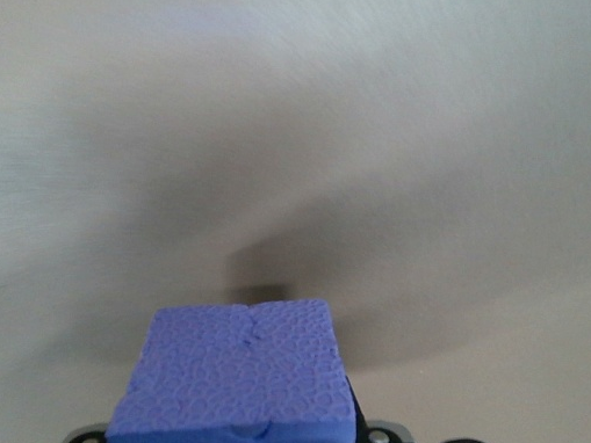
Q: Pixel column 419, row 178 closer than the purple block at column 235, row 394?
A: no
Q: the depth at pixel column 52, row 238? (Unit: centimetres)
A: 18.0cm
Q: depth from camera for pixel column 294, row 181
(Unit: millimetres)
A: 175mm
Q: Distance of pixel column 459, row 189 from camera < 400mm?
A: yes
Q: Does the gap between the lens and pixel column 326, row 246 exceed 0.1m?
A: yes
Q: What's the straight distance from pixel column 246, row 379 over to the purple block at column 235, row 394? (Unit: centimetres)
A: 0.6cm
